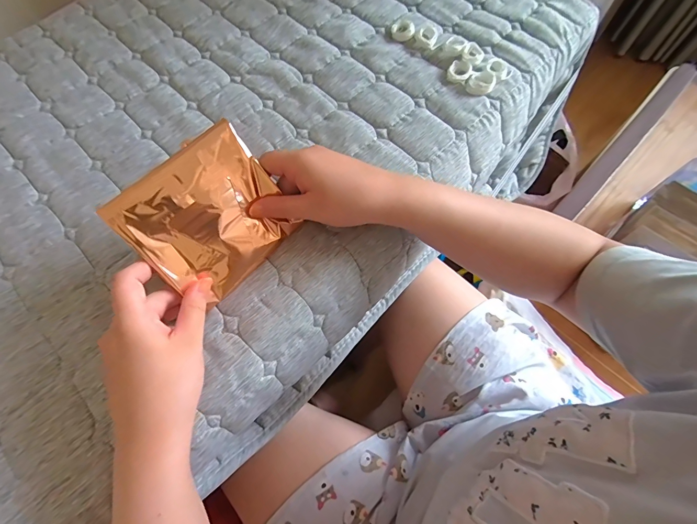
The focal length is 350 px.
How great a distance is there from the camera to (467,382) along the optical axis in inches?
19.15

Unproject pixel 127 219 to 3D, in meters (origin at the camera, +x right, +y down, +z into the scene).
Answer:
(-0.174, -0.033, 0.274)

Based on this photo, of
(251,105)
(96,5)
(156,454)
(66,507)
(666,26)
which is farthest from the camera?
(666,26)

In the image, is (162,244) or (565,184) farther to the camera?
(565,184)

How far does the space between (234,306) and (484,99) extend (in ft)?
1.213

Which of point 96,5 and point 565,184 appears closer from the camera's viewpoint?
point 96,5

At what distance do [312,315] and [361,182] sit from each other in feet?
0.459

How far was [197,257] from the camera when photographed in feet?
1.003

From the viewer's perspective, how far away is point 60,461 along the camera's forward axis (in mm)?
282

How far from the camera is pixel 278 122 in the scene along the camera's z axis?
0.416 m

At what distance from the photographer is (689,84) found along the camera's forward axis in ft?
2.892

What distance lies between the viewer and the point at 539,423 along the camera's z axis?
30.8 cm

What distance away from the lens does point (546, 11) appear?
0.468 meters

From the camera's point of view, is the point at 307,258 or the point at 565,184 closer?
the point at 307,258

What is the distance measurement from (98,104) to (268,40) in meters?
0.230

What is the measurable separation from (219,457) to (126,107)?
1.410 feet

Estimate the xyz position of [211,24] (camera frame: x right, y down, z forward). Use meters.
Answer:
(-0.189, -0.327, 0.481)

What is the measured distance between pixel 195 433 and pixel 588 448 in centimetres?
31.6

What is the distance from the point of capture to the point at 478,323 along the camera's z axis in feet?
1.698

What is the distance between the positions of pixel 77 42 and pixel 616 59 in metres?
1.887

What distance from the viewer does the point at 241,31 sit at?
0.481m

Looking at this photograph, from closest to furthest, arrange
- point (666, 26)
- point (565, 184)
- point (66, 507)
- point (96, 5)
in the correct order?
point (66, 507), point (96, 5), point (565, 184), point (666, 26)

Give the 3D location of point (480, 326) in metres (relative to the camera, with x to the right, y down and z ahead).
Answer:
(0.196, 0.095, 0.516)
